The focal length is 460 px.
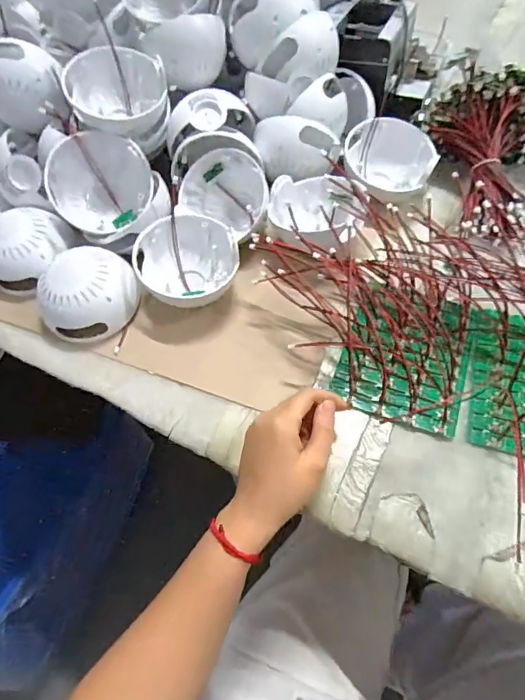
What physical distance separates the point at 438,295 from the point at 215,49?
399mm

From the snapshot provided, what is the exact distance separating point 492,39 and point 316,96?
50.8 cm

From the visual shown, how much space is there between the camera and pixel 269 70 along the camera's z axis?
0.554 metres

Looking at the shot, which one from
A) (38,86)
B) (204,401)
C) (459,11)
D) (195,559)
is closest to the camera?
(195,559)

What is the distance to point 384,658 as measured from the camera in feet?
1.902

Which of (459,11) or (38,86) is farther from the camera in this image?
(459,11)

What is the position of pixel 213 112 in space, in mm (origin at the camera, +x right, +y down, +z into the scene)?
(-57, -279, 543)

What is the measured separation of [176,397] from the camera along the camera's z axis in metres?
0.480

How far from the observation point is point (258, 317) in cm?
52.5

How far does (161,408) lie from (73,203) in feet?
0.876

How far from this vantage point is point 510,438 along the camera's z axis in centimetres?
44.0

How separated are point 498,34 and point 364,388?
777mm

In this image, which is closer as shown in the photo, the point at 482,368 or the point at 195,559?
the point at 195,559

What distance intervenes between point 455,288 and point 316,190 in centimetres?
21.4

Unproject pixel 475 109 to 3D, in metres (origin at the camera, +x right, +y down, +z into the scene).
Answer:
(0.263, -0.296, 0.571)

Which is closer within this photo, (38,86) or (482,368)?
(482,368)

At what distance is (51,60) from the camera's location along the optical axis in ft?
1.799

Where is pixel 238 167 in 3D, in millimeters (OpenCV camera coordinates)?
(-29, -223, 566)

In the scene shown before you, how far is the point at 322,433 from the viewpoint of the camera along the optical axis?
15.89 inches

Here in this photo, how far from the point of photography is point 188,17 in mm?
523

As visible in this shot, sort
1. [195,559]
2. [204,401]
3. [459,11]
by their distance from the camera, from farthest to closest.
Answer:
1. [459,11]
2. [204,401]
3. [195,559]

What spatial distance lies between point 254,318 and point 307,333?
0.065 meters

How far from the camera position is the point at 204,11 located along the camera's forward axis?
0.538m
